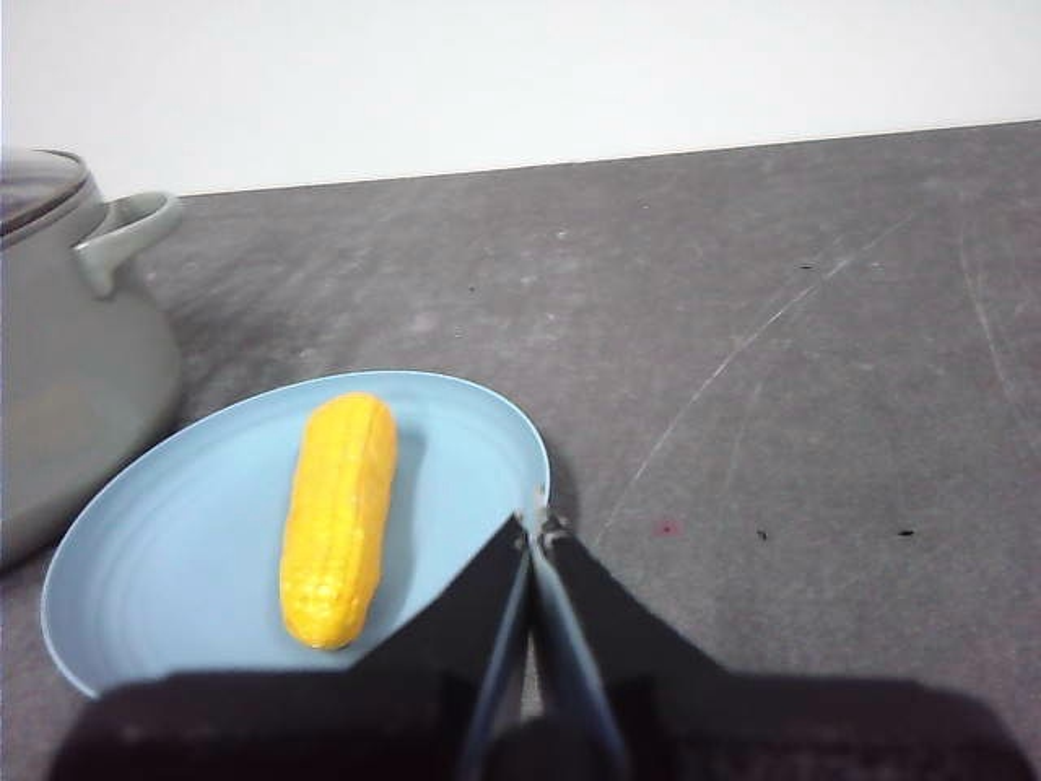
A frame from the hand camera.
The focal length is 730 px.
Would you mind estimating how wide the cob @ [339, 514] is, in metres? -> 0.036 m.
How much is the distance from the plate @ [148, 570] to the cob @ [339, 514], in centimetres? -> 9.6 cm.
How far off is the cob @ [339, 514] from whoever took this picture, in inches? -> 10.7 in.
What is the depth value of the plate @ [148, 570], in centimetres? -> 30.4 cm.
